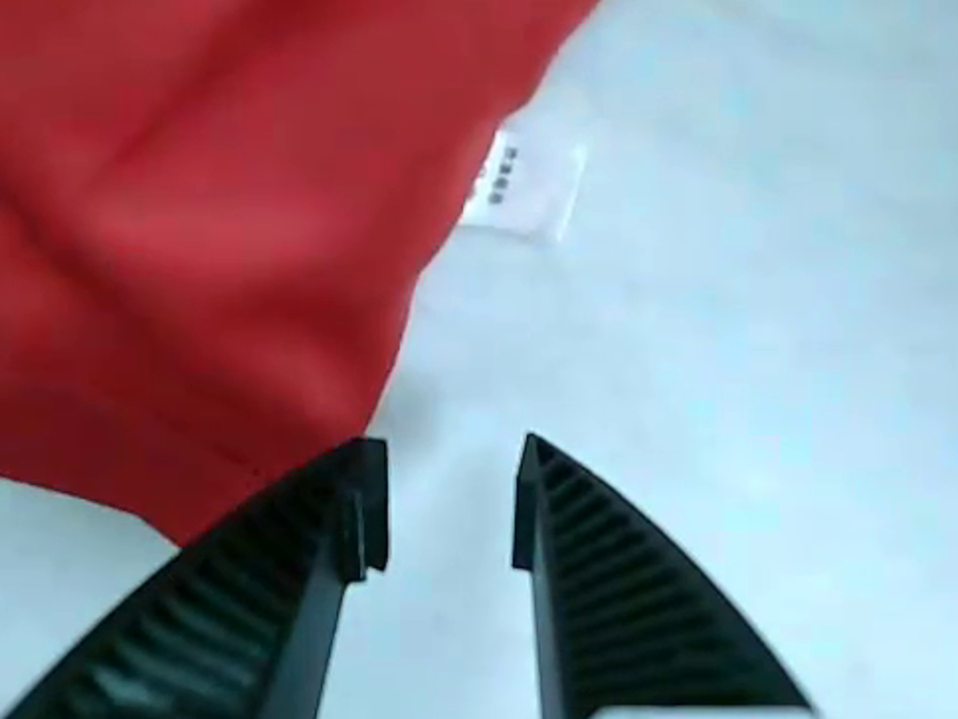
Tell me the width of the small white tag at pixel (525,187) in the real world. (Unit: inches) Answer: 0.6in
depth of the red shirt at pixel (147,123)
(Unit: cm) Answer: 11.8cm
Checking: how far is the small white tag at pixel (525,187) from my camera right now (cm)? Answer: 12.4cm
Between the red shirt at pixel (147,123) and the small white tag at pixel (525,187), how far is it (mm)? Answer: 51mm
